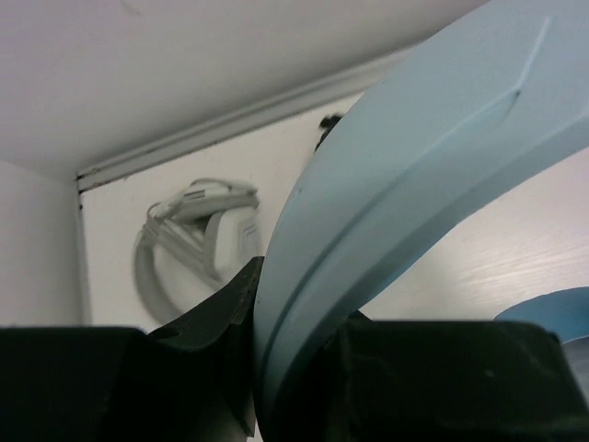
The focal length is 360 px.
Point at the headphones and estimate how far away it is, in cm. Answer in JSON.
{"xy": [205, 226], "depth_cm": 47.8}
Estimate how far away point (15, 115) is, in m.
0.53
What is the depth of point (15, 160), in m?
0.63
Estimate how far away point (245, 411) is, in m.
0.09
